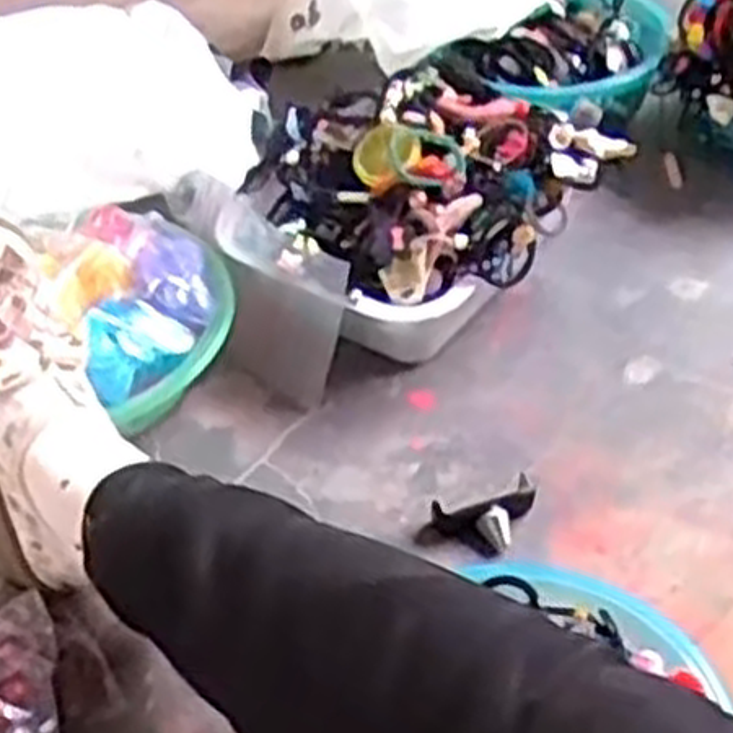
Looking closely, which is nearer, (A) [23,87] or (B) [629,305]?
(B) [629,305]

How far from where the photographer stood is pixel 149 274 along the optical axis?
33.78 inches

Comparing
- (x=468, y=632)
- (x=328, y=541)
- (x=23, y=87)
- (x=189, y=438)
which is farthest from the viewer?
(x=23, y=87)

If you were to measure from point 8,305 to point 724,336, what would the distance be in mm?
518

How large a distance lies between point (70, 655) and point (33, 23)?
25.18 inches

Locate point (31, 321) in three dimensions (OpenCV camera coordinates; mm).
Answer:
(-189, -25, 703)

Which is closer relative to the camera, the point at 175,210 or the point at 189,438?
the point at 189,438

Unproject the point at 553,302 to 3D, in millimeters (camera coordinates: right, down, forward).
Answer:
(145, -50, 946)

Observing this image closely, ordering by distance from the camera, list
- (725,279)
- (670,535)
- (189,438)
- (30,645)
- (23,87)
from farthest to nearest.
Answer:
1. (23,87)
2. (725,279)
3. (189,438)
4. (670,535)
5. (30,645)

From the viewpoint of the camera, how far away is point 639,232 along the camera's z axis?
1.02 meters

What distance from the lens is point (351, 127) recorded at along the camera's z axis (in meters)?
0.93

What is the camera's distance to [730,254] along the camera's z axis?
0.98m

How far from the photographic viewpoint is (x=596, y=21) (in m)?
1.13

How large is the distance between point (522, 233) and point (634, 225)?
7.63 inches

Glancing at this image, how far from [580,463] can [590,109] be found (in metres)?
0.32

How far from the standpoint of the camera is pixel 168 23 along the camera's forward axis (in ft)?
3.81

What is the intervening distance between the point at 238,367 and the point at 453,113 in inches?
9.96

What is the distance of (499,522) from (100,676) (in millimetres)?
260

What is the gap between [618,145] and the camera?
0.92 metres

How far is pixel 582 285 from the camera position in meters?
0.96

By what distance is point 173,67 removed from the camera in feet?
3.74

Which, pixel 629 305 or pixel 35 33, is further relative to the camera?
pixel 35 33

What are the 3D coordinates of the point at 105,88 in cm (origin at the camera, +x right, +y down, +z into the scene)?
(-23.0, -24.5, 109.5)
